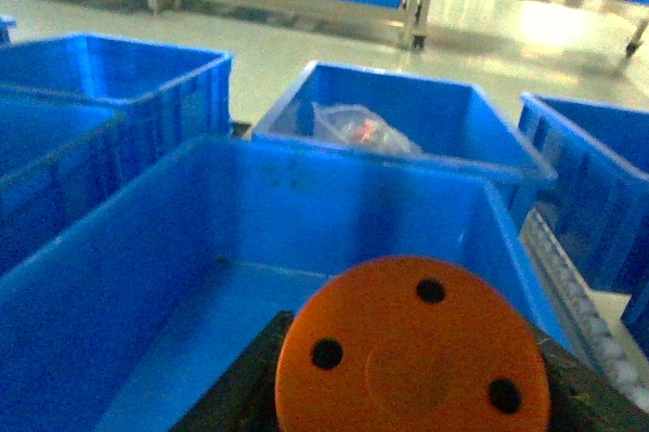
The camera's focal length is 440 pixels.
What is the distance that the fingertips are from the orange cap @ x=412, y=375?
[A] 3.4 centimeters
[B] 16.5 centimeters
[C] 7.5 centimeters
[D] 1.6 centimeters
[A]
